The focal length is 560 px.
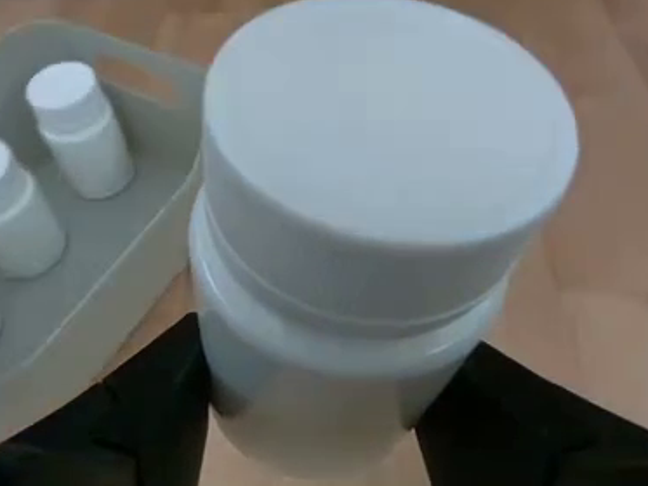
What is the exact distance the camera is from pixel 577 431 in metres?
0.065

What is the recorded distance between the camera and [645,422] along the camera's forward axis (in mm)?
246

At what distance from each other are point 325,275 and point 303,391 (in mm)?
20

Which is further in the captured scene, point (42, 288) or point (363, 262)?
point (42, 288)

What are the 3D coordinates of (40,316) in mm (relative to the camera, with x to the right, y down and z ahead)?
(-144, 38, 272)

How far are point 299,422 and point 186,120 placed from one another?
24.1cm

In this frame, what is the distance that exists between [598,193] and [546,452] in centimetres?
28.6

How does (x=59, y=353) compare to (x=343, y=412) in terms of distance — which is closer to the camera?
(x=343, y=412)

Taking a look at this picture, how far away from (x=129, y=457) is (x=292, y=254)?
0.093 feet

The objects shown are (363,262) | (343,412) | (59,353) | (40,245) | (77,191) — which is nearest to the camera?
(363,262)

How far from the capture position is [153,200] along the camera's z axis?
12.34 inches

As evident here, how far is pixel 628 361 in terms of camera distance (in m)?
0.262

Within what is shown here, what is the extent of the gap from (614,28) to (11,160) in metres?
0.383

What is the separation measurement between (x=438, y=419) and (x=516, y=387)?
0.059 ft

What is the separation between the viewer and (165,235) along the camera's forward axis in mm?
249

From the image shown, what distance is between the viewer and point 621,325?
272 mm

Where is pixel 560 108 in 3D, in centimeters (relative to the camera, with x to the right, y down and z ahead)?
(2.1, -1.2, 5.2)

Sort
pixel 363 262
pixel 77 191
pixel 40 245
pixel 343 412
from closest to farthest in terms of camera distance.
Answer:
pixel 363 262 < pixel 343 412 < pixel 40 245 < pixel 77 191

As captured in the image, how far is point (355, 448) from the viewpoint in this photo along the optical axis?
79mm

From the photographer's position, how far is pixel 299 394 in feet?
0.206

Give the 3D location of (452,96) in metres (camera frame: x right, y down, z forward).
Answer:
(0.011, -0.013, 0.052)

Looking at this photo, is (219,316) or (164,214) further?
(164,214)

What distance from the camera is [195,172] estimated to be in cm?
25.0
